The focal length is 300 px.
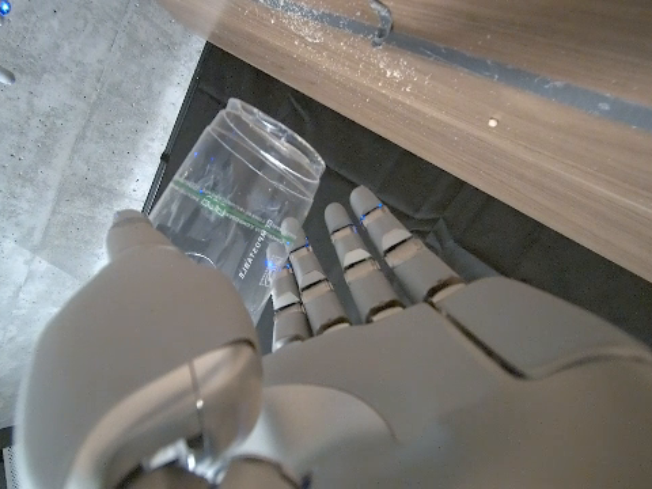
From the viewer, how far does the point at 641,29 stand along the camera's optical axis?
127 mm

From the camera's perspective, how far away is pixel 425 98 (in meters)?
0.285

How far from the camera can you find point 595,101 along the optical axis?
172 millimetres

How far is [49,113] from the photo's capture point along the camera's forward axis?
0.676m

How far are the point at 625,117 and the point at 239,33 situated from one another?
0.497 m

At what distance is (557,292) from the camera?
38.2cm

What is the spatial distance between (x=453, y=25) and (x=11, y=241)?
1124 mm

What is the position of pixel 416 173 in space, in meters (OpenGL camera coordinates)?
(0.132, 0.098, -0.482)

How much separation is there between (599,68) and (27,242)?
1.178m

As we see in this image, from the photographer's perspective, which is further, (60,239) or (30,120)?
(60,239)

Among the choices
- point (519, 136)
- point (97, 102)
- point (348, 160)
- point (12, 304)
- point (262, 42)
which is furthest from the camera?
point (12, 304)

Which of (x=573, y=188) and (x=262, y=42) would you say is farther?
(x=262, y=42)

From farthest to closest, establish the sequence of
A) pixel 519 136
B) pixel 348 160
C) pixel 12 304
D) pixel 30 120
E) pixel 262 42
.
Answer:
1. pixel 12 304
2. pixel 30 120
3. pixel 348 160
4. pixel 262 42
5. pixel 519 136

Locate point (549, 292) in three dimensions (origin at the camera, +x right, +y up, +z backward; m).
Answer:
(0.252, -0.052, -0.385)

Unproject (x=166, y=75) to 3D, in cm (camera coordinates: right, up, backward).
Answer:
(-46.6, 45.1, -83.2)

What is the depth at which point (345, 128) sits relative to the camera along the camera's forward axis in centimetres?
55.8

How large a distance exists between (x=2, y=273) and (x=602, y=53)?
1249 mm

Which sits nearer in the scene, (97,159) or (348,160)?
(348,160)

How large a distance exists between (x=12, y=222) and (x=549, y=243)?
1177 millimetres

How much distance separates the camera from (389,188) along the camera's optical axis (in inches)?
19.67

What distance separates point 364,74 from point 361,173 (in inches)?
8.48

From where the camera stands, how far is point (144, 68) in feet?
2.567

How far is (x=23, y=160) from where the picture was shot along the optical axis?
68.2 centimetres
